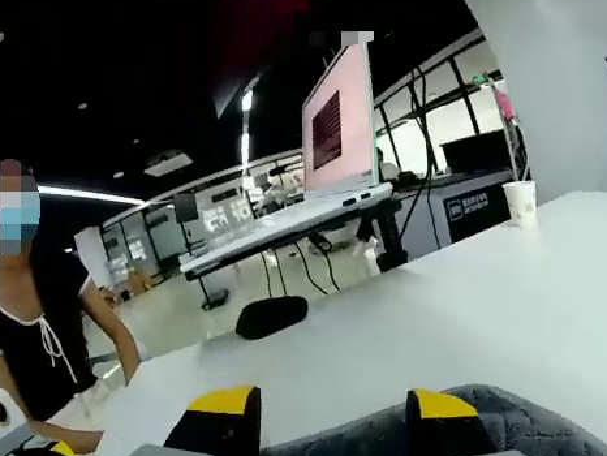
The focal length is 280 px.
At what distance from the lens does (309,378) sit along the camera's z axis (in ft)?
0.52

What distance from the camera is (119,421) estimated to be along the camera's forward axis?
0.504 ft

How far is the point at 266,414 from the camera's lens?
0.454 ft

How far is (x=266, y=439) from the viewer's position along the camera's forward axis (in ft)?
0.39

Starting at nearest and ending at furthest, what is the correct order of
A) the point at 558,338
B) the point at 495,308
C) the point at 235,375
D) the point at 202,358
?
the point at 558,338, the point at 495,308, the point at 235,375, the point at 202,358

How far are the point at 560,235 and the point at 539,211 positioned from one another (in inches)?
3.14

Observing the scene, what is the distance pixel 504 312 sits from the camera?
0.480 feet

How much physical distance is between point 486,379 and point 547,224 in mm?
240

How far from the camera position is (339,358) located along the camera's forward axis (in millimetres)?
169

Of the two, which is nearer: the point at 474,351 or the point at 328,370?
the point at 474,351

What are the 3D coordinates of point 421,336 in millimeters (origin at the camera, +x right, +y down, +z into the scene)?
(78, 71, 160)

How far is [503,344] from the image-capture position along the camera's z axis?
0.12 m

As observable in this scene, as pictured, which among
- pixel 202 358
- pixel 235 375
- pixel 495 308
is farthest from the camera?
pixel 202 358

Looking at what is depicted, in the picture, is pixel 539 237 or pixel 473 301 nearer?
pixel 473 301

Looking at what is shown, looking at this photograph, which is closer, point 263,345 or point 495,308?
point 495,308

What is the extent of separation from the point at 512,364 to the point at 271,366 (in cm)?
16.3

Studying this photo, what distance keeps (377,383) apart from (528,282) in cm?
14.7

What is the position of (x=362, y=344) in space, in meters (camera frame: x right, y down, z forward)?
(0.040, 0.080, 0.174)

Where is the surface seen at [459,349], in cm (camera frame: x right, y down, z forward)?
(9.4, 7.2, 13.6)

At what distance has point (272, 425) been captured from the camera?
12.9cm

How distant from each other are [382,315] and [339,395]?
0.08 meters

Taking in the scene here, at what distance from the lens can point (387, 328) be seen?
7.13 inches
